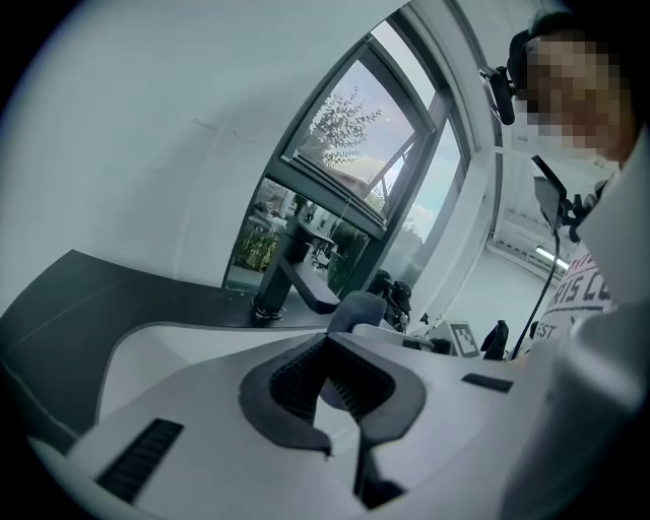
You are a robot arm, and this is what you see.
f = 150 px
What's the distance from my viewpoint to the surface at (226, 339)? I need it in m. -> The depth is 0.19 meters.
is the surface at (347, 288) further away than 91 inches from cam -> no
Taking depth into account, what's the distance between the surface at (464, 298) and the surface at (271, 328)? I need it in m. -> Roughly 3.60 meters in a straight line.
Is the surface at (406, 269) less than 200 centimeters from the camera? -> yes
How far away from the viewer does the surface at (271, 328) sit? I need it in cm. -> The camera is 26 centimeters from the surface at (271, 328).
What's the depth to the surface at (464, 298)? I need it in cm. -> The camera is 237 centimeters from the surface at (464, 298).
